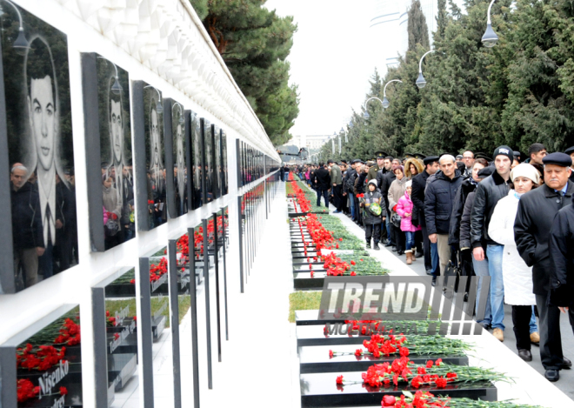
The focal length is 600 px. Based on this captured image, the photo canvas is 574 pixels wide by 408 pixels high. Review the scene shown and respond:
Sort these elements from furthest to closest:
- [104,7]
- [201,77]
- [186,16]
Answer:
1. [201,77]
2. [186,16]
3. [104,7]

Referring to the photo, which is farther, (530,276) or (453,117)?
(453,117)

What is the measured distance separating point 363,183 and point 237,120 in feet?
33.2

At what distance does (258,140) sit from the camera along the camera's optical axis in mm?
16406

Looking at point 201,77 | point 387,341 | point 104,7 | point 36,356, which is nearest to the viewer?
point 36,356

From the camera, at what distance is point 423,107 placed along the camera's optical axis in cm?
3259

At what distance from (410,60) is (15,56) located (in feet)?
127

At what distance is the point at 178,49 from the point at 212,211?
2.66 metres

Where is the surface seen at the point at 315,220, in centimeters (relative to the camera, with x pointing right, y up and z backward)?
(75, -44, -1609)

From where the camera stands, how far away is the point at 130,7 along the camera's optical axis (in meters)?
2.59

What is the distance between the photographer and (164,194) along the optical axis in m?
3.42

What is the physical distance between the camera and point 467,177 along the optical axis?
890 centimetres

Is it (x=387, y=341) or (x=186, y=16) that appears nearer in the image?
(x=186, y=16)

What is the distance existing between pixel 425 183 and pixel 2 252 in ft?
31.6

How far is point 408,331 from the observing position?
20.4ft

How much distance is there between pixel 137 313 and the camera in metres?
2.76

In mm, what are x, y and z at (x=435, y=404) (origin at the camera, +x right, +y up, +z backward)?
(1027, -1392, -4180)

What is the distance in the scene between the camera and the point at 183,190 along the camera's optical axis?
4.10 meters

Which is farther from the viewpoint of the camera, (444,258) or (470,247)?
(444,258)

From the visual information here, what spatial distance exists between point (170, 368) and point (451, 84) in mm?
25716

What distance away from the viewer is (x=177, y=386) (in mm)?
3641

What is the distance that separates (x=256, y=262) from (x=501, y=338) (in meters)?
6.60

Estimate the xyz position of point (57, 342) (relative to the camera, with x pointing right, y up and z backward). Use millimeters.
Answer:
(-660, -398, -1736)
